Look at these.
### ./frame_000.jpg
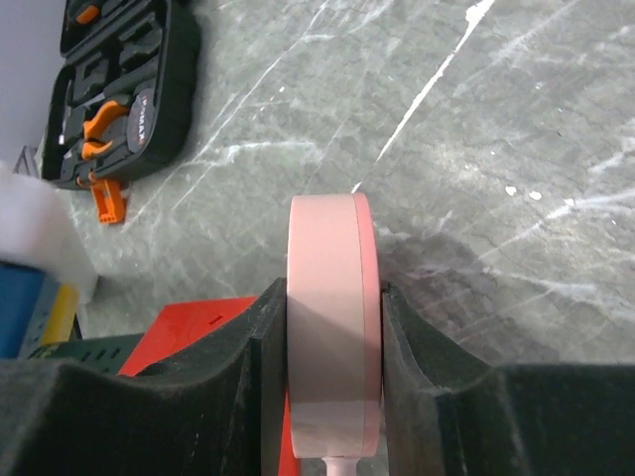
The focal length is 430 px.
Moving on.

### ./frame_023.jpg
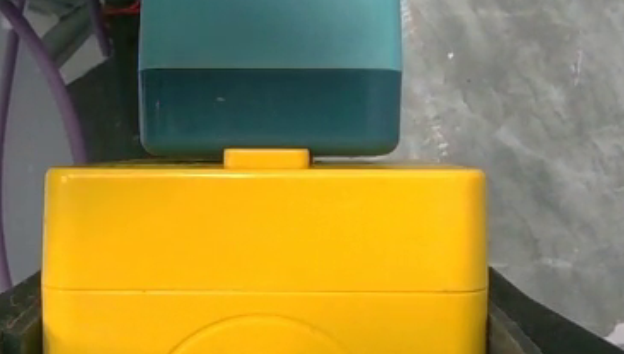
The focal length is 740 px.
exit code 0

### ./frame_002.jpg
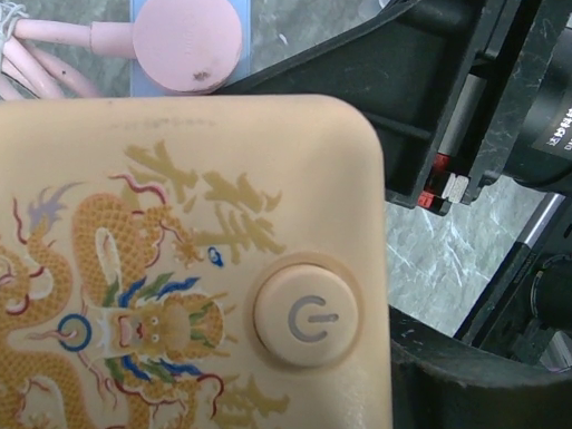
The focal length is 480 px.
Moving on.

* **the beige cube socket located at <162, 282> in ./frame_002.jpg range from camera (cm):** 5.5
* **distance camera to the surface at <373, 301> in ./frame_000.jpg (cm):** 12.4
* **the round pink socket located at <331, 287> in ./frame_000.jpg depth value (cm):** 12.6
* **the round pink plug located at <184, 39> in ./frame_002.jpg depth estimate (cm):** 15.2
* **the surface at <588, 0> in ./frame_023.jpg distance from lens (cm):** 28.0
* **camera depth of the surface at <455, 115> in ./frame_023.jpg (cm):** 30.4
